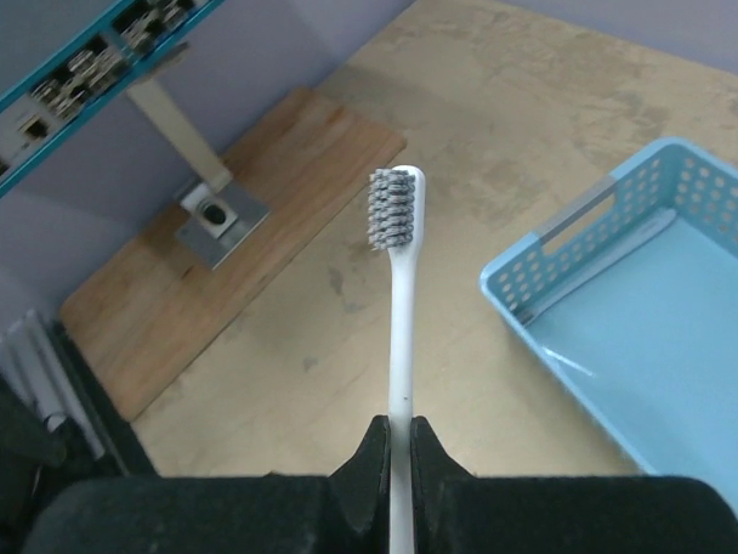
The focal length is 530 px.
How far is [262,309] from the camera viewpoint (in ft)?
1.939

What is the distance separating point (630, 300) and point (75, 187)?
633 millimetres

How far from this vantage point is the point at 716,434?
36.7 cm

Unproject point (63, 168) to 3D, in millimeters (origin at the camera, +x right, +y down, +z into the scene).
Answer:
(-355, -127, 645)

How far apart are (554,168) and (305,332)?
314 millimetres

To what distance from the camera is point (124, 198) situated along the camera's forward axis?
0.704 m

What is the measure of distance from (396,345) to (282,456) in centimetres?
38.8

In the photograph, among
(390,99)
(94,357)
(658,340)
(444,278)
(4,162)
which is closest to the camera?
(4,162)

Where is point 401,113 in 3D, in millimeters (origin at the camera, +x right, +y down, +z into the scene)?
(43, -208, 677)

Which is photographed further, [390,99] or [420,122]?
[390,99]

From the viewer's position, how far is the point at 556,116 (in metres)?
0.583

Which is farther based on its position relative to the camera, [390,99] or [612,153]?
[390,99]

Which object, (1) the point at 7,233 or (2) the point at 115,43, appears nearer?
(2) the point at 115,43

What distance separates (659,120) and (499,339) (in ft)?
0.966

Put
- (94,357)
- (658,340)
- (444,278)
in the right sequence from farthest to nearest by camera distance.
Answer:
(94,357) → (444,278) → (658,340)

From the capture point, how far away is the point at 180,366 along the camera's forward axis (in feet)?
1.913

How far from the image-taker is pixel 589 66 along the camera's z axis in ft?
1.985

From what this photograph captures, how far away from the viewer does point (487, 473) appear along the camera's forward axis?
416 mm

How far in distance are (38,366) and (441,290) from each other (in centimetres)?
50.4

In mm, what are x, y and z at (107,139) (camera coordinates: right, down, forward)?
(-310, -164, 654)

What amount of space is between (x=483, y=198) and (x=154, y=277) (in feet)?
1.331

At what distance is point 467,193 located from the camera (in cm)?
57.2

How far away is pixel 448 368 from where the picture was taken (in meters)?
0.475
